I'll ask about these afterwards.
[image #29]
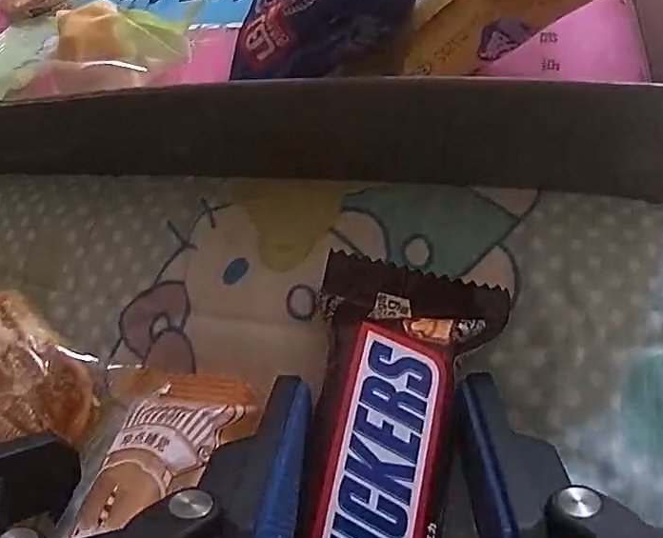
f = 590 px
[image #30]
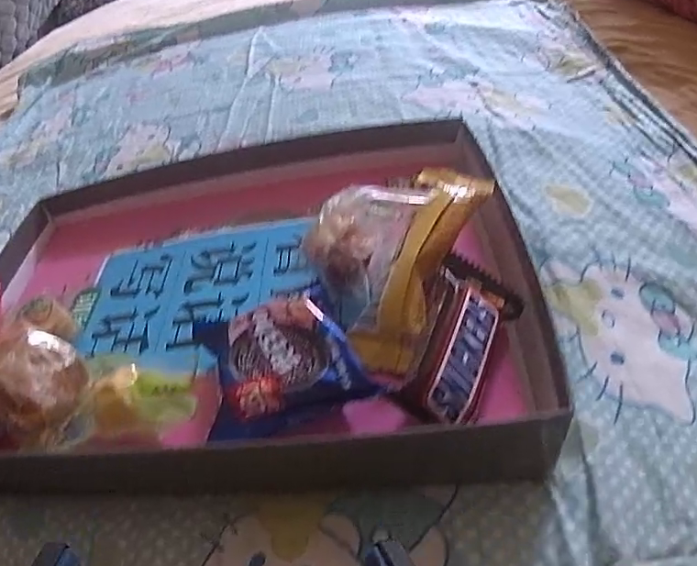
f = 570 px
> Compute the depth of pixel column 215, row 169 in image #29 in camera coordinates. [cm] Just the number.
16.0
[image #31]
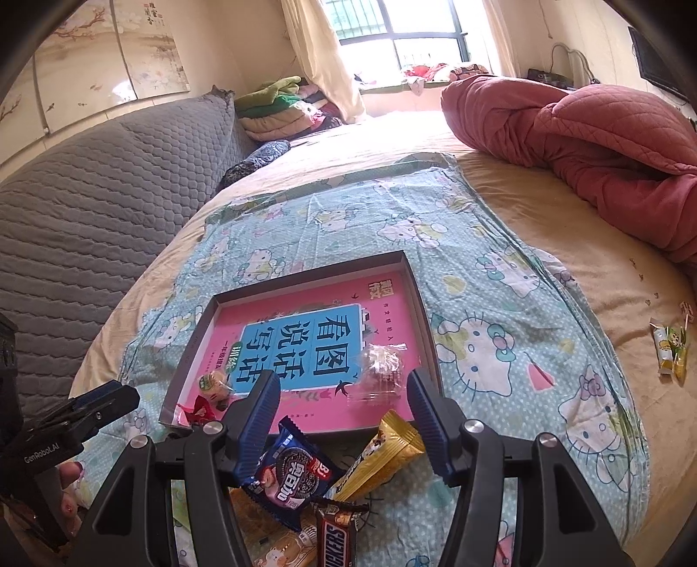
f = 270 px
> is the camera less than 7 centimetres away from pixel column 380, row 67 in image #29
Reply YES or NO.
NO
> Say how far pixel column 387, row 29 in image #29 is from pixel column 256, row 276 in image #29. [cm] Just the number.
6.8
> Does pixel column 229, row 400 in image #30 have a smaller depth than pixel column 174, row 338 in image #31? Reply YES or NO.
YES
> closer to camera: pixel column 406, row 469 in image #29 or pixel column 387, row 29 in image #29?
pixel column 406, row 469 in image #29
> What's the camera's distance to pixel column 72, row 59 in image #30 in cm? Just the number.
68.0
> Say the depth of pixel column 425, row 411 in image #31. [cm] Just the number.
9.3
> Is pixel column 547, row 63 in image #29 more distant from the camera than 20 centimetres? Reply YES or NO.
NO
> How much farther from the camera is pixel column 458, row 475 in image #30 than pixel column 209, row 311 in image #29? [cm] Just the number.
5.2
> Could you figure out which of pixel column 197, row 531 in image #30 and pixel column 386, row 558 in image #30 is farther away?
pixel column 197, row 531 in image #30
